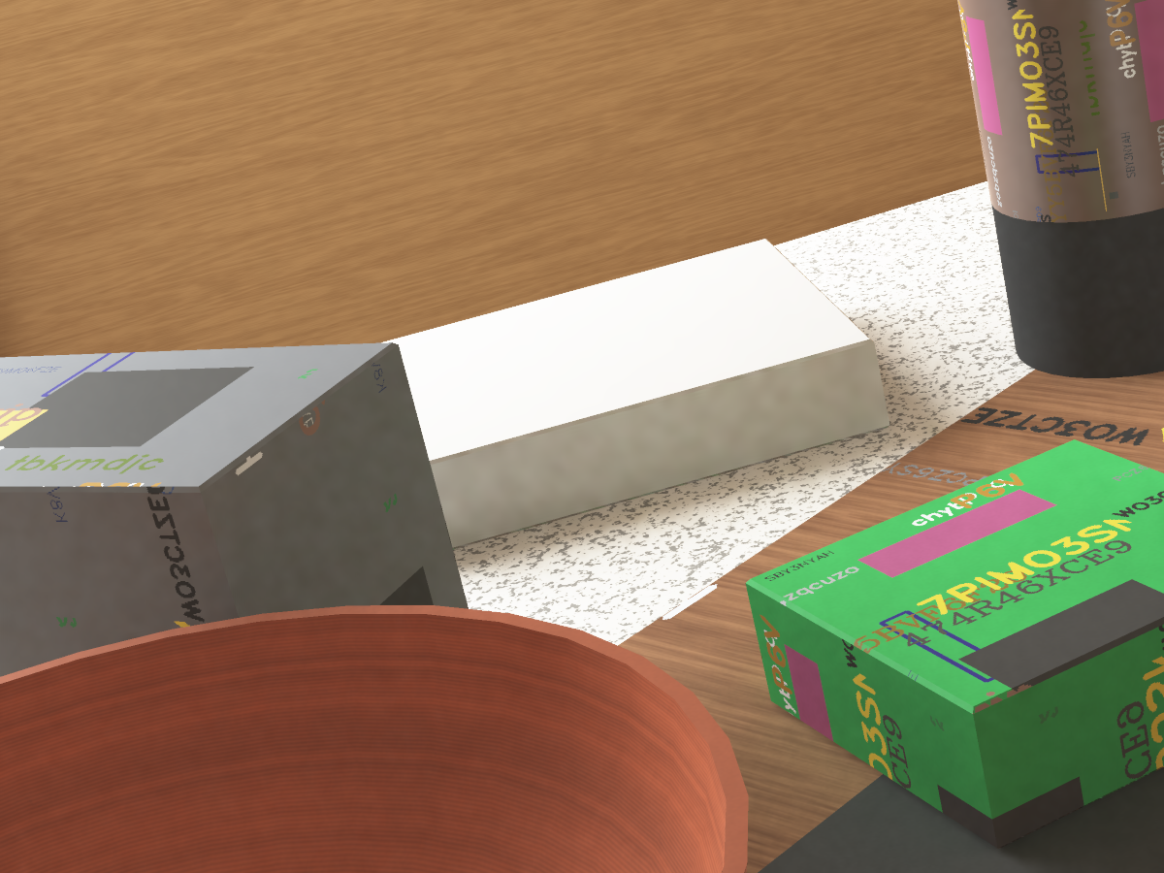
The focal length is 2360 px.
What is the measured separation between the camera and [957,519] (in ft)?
1.472

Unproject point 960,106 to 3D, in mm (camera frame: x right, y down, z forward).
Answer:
(451, -394, 2816)

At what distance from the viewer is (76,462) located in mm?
441

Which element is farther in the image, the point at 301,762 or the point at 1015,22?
the point at 1015,22

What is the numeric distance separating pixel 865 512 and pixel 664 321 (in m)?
0.103

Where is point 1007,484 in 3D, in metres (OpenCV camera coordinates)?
(0.083, 0.009, 0.458)

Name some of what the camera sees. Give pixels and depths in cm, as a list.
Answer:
- box (987,640): 40.1 cm

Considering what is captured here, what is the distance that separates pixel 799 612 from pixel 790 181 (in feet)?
7.889

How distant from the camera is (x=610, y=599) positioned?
0.516m

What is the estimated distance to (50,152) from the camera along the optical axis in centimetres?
261.0

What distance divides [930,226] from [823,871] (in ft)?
1.138

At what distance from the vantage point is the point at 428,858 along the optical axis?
1.269ft

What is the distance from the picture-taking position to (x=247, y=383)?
0.462 meters

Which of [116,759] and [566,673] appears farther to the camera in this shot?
[116,759]

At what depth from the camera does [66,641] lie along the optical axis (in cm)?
44.6

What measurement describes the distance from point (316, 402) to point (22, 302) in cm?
229.0

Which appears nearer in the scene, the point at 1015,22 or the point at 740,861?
the point at 740,861

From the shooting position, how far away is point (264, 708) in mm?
404
